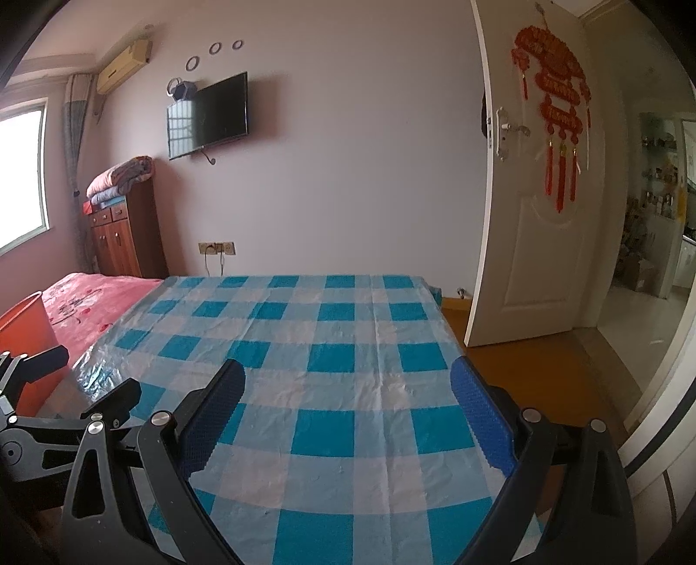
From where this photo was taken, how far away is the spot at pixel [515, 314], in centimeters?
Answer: 111.1
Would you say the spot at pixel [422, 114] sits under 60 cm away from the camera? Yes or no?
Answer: no
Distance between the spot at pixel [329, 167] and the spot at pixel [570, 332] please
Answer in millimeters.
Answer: 1755
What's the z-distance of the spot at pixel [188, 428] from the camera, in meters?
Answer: 0.062
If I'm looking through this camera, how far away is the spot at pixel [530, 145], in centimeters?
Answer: 82.6
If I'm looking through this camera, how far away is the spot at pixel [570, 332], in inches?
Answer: 48.4
